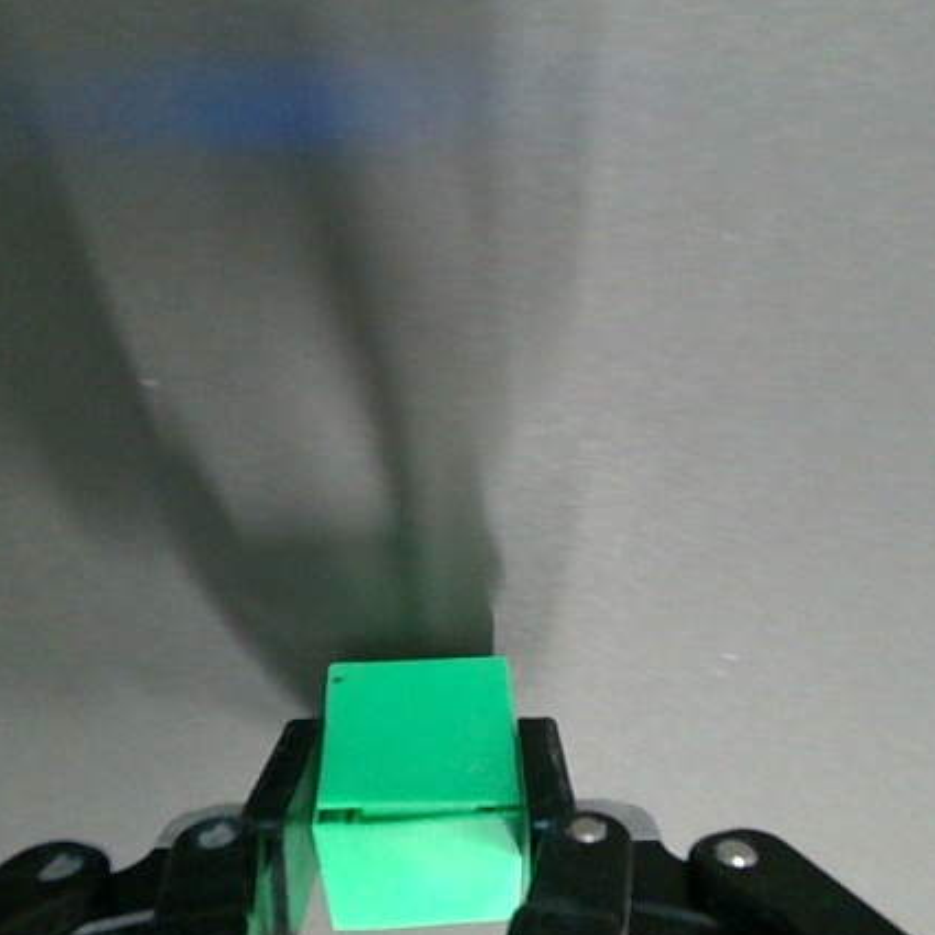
Looking at the picture, what's the actual width of the green cube at column 419, row 808? -> 3.3 cm
